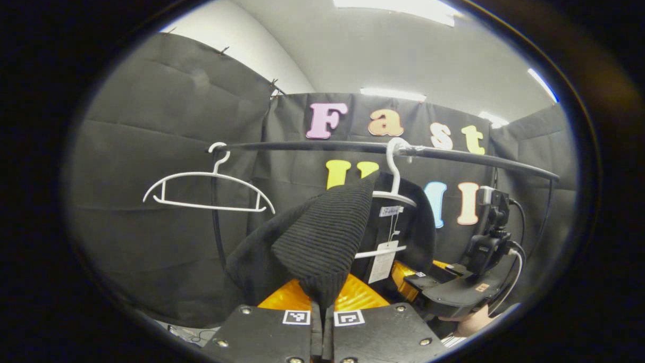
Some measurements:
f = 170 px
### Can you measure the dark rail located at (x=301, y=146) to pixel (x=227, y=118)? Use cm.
~91.3 centimetres

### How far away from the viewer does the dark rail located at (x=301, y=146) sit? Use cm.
29.8 centimetres, roughly.

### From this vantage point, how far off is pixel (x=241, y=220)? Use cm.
It's 102.0 centimetres away.

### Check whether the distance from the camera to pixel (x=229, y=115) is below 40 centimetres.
Nope.

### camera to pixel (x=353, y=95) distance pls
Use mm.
The camera is 1143 millimetres from pixel (x=353, y=95).

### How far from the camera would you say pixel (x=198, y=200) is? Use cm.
Depth: 74.1 centimetres.

